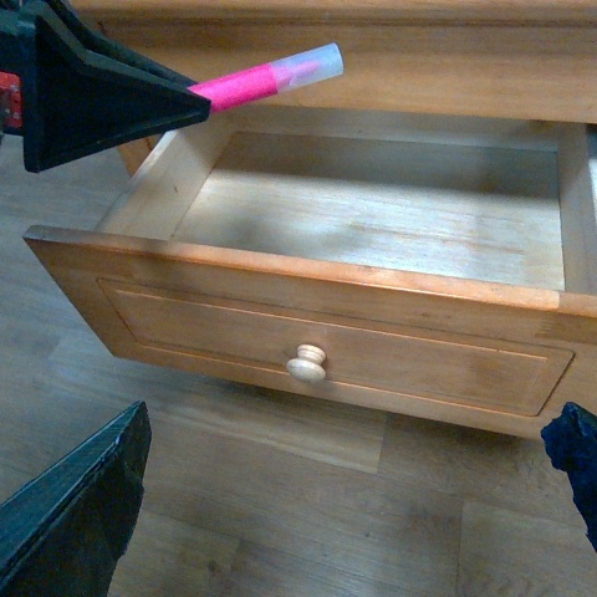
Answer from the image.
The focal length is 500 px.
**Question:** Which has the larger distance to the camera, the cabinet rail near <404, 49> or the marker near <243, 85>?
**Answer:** The cabinet rail.

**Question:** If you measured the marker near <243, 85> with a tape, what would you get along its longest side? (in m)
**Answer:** Approximately 0.07 m.

